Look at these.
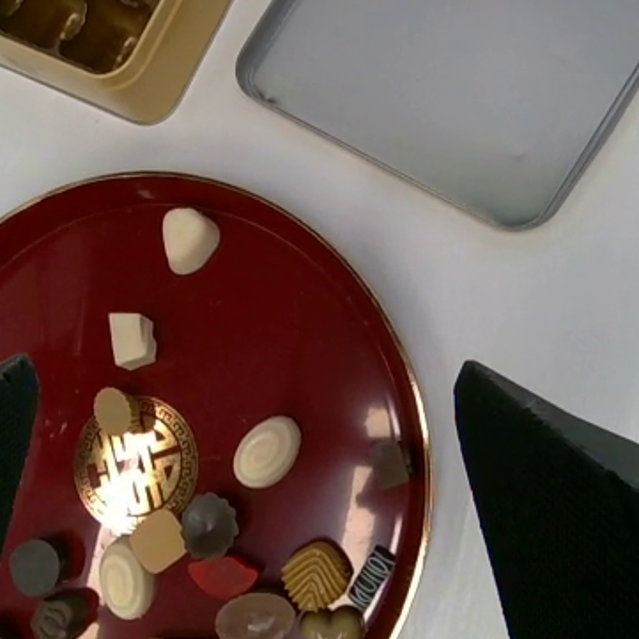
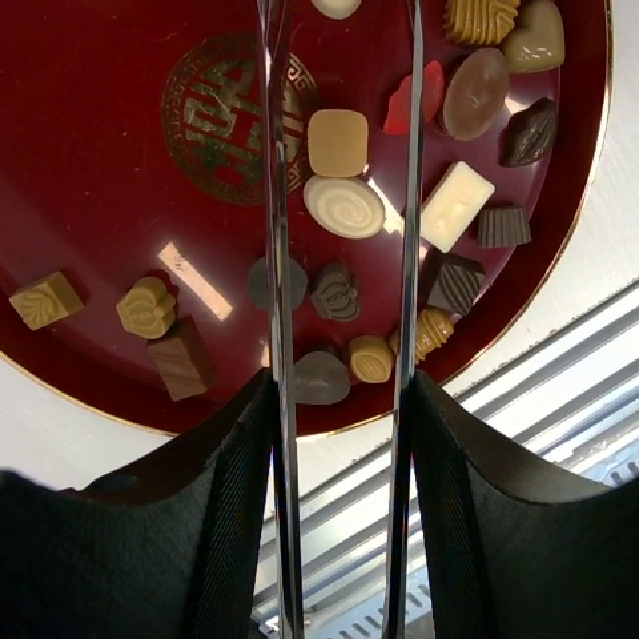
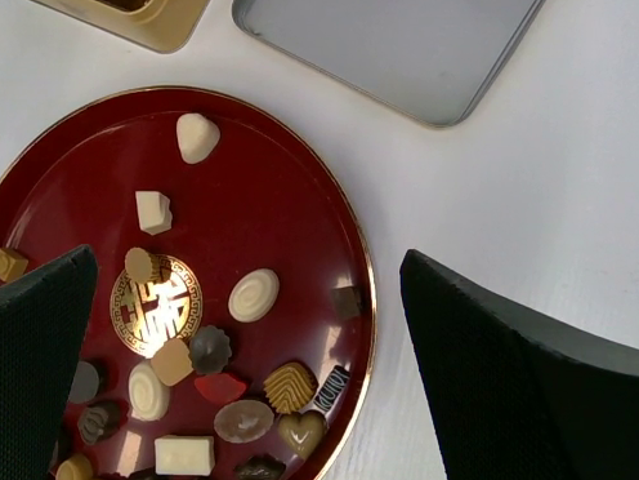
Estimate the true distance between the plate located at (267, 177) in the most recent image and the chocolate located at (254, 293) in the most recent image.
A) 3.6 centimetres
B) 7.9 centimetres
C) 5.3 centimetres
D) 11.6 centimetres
B
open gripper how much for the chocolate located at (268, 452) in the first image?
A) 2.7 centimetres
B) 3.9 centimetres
A
